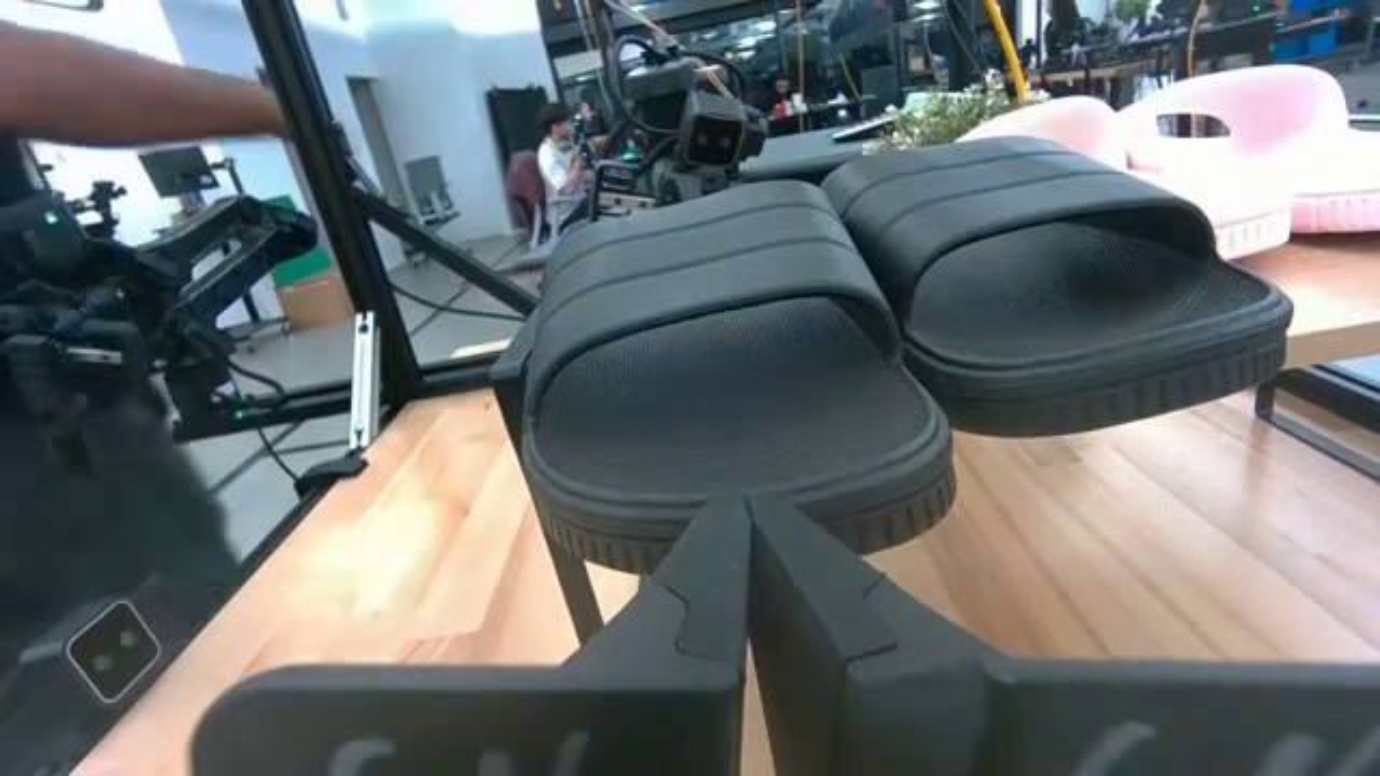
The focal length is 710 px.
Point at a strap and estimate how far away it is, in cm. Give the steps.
Location: (768, 257)
Opposite edges: (538, 315), (866, 266)
Size in the image = √((866 − 538)² + (315 − 266)²) = 332 px
Physical size ≈ 9.6 cm
Depth = focal length × physical size / size in the image = 710 × 9.6 / 332 = 20.5 cm
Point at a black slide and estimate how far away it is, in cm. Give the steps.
Location: (721, 386)
Opposite edges: (525, 393), (899, 360)
Size in the image = √((899 − 525)² + (393 − 360)²) = 375 px
Physical size ≈ 9.7 cm
Depth = focal length × physical size / size in the image = 710 × 9.7 / 375 = 18.4 cm
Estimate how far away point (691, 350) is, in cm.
18.5
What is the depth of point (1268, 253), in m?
0.282
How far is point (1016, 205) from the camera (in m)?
0.212
